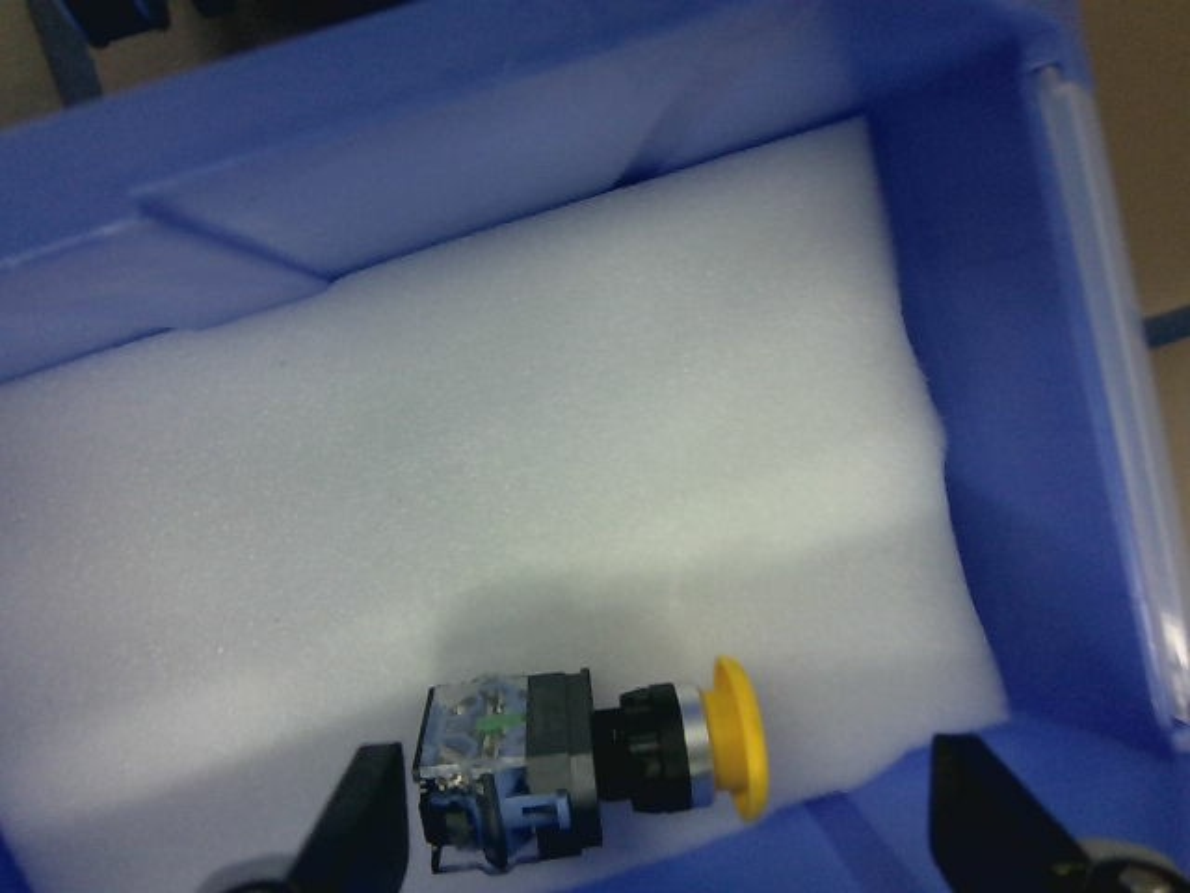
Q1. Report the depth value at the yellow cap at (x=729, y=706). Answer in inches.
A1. 7.4

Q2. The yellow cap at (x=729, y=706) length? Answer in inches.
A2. 1.4

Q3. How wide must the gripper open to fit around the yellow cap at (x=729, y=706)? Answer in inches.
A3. 0.4

